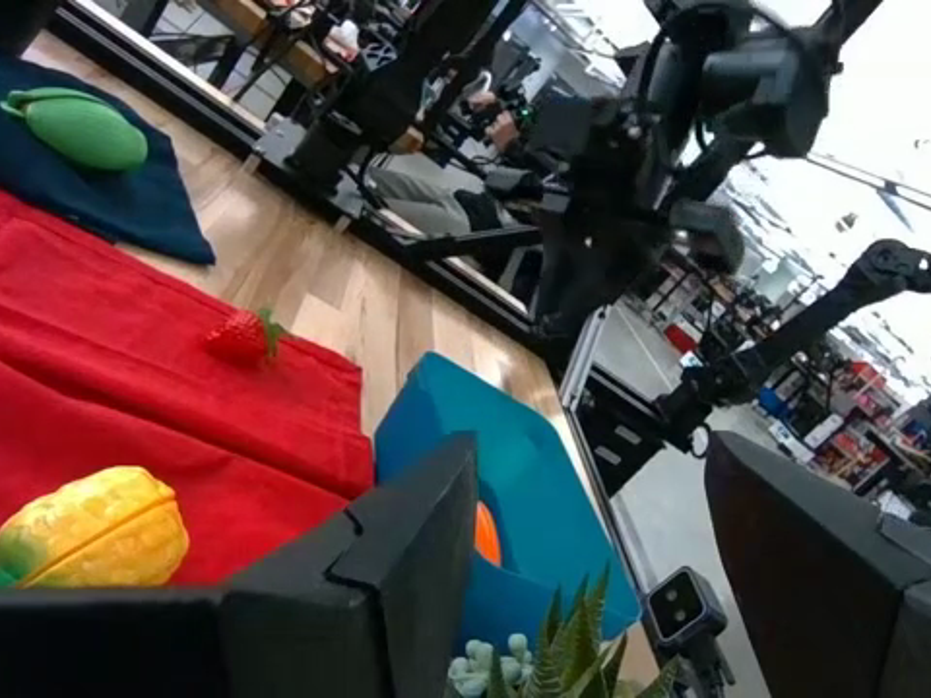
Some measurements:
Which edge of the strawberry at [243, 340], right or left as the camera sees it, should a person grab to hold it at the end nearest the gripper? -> Right.
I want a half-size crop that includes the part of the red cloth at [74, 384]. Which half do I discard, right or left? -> Right.
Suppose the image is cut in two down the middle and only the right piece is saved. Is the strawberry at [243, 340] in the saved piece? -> No.
